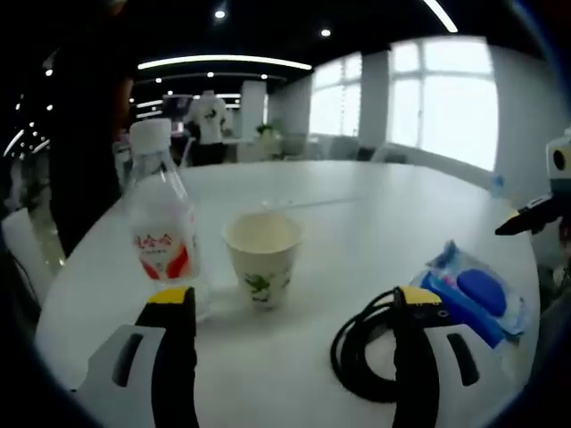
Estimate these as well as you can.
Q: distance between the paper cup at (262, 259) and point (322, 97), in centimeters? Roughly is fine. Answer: approx. 453 centimeters
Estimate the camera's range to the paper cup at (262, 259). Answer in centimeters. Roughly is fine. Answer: approx. 14 centimeters
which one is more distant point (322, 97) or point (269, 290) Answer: point (322, 97)
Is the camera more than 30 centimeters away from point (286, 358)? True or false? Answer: false
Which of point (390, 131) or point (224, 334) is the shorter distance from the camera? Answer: point (224, 334)
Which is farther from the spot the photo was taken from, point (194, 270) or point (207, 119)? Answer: point (207, 119)
